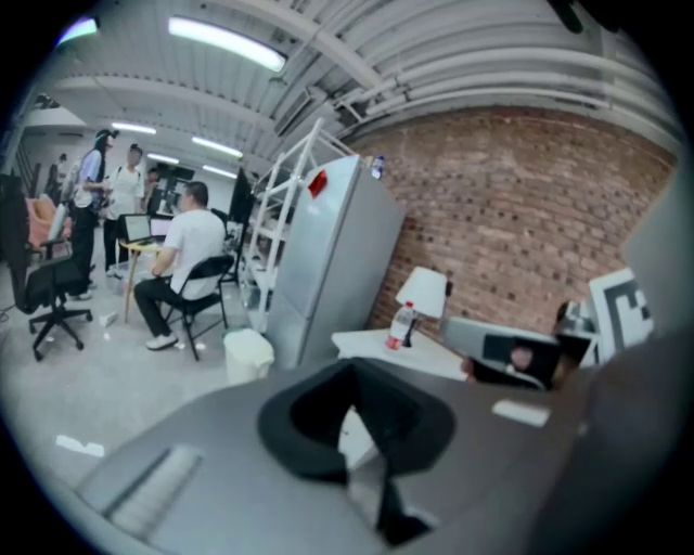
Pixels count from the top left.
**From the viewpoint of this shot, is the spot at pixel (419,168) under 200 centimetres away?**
Yes

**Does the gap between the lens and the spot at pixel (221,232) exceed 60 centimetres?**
Yes

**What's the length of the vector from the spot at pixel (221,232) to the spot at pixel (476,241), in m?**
1.655 metres or so.

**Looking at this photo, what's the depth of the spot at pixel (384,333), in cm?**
That's 75.4 centimetres.

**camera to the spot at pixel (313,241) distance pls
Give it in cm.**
It's roughly 80.4 centimetres from the lens.

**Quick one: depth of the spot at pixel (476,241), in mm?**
It's about 761 millimetres away.

